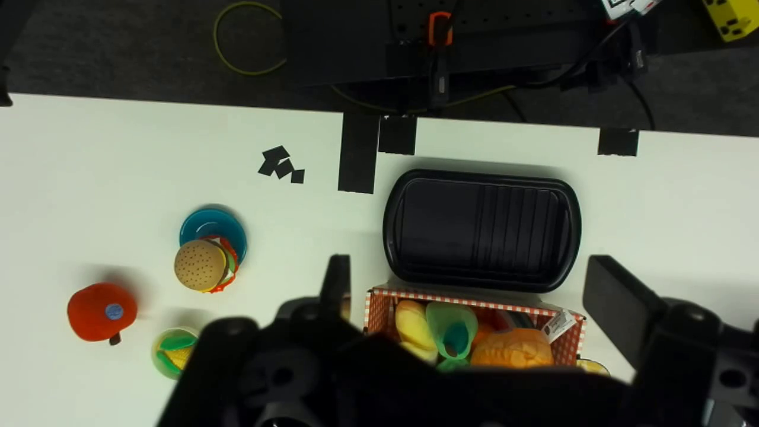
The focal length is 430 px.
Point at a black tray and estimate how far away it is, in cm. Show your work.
Pixel: (481, 230)
Opposite edges: (383, 223), (579, 238)
Size in the image = √((579 - 383)² + (238 - 223)²) = 197 px
Physical size ≈ 25.9 cm
Depth = focal length × physical size / size in the image = 430 × 25.9 / 197 = 56.5 cm
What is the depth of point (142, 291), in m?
0.659
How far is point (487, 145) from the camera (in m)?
0.592
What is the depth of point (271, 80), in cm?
140.9
